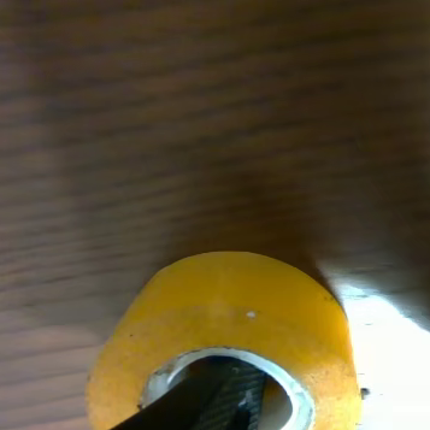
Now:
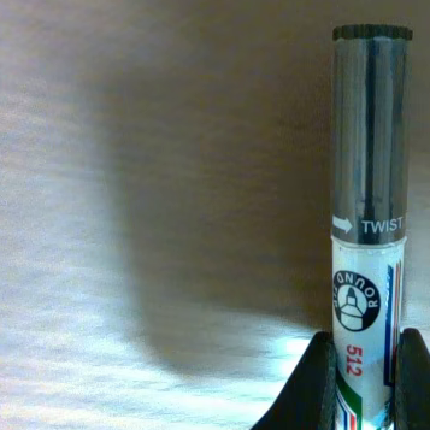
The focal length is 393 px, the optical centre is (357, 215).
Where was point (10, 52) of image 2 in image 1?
out of view
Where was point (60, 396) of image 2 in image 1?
out of view
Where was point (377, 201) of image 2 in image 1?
moved
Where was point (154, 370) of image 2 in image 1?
out of view
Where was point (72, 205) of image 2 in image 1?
out of view
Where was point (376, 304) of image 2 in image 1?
moved
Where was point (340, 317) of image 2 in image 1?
moved
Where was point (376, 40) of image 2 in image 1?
moved
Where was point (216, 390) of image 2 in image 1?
out of view
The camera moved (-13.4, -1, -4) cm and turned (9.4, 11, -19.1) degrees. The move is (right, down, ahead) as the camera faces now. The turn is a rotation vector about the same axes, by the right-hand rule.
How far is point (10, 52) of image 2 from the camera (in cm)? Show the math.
Same point in image 1: out of view, so can't triangulate
Depth ≈ 7.2 cm
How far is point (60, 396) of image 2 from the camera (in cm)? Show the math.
Same point in image 1: out of view, so can't triangulate
Depth ≈ 9.6 cm
